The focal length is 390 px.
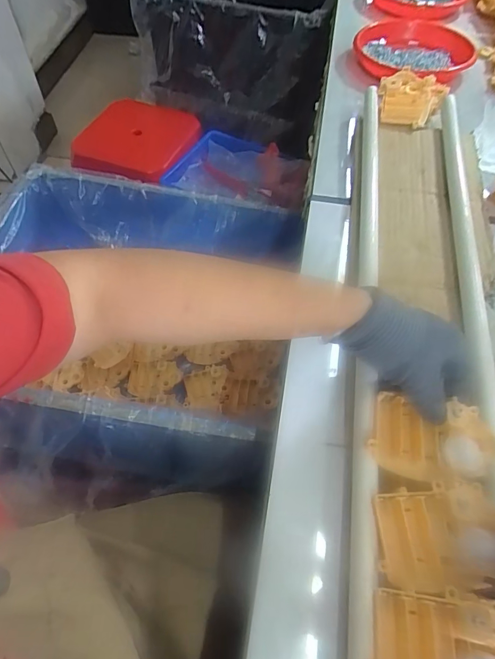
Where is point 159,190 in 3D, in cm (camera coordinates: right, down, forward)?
(-14.5, -22.3, 66.0)

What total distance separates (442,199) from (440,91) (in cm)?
24.8

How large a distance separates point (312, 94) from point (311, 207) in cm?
66.0

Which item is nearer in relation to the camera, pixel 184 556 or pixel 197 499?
pixel 184 556

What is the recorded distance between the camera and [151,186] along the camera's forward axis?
0.662m

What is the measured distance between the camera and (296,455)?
0.356 metres

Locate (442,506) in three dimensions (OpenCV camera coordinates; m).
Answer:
(0.146, 0.135, 0.295)

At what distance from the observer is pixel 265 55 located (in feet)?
3.579

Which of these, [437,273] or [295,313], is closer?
[295,313]

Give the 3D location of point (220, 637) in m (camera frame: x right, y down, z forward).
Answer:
(-0.027, 0.309, 0.356)

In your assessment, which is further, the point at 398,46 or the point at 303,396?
the point at 398,46

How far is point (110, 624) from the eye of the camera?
195 mm

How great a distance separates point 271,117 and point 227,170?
24.1cm

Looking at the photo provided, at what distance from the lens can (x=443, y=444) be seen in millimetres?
325

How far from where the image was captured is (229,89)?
3.888 feet

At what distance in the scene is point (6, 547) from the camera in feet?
0.571

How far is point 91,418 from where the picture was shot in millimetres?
420

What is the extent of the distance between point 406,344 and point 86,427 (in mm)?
348

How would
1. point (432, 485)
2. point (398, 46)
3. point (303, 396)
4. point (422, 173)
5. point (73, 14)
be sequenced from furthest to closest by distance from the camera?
1. point (73, 14)
2. point (398, 46)
3. point (422, 173)
4. point (303, 396)
5. point (432, 485)

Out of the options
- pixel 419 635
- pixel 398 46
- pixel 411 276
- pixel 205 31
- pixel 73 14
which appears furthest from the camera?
pixel 73 14

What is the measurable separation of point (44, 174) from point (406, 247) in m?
0.571

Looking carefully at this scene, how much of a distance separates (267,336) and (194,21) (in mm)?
1157

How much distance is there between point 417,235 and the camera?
1.609 feet
